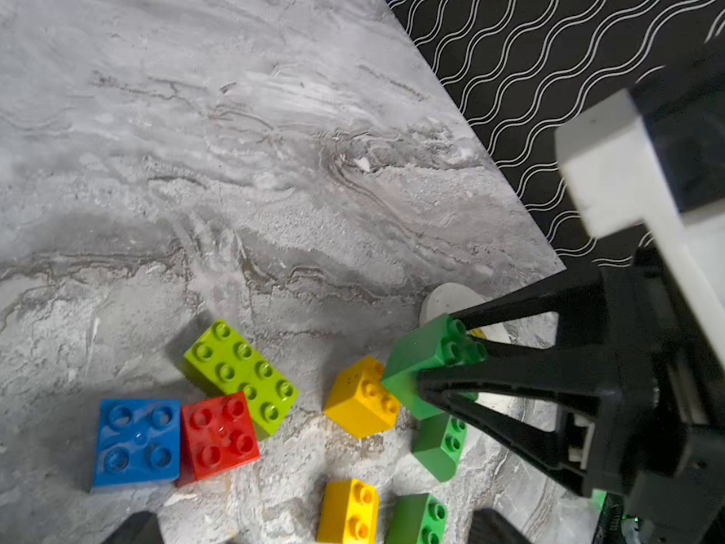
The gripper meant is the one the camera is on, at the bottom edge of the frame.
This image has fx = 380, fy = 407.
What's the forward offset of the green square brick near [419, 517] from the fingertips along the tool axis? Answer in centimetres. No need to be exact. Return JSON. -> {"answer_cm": 9}
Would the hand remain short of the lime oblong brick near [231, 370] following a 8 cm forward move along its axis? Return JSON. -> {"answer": true}
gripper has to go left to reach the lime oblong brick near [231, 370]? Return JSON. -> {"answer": true}
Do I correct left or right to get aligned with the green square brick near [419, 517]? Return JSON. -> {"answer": "right"}
